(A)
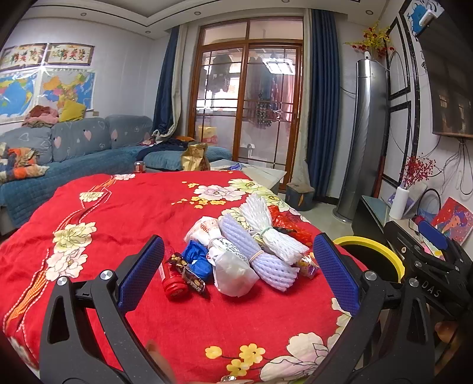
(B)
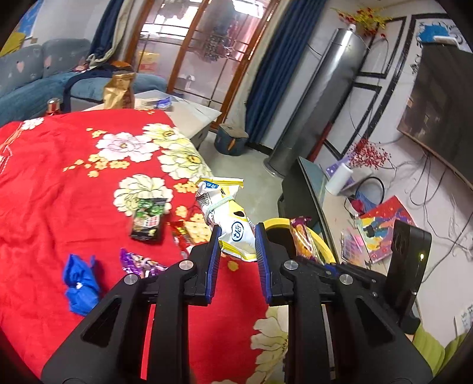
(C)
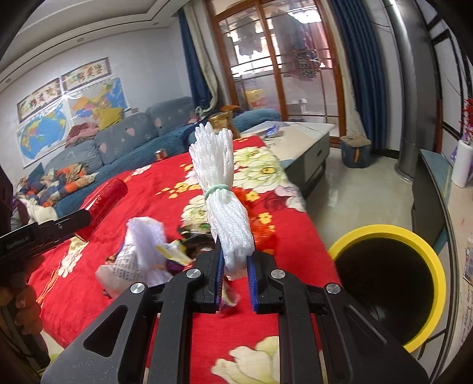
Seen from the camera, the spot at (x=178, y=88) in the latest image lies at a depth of 2.94 m.
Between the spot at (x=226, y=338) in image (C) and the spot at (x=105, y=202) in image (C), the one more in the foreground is the spot at (x=226, y=338) in image (C).
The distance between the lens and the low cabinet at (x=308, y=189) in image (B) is 1.02 m.
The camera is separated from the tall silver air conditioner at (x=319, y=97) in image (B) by 1.43 m.
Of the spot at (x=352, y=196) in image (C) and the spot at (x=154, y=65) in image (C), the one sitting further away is the spot at (x=154, y=65) in image (C).
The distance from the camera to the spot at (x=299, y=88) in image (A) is 2.05 m.
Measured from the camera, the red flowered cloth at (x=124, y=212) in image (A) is 0.40 m away.
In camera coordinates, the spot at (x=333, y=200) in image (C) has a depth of 1.16 m.
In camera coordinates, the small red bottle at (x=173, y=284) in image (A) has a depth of 0.21 m.
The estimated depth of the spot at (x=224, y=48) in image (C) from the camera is 2.15 m.
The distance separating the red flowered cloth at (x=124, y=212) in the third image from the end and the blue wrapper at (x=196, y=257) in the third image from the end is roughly 0.26 m.
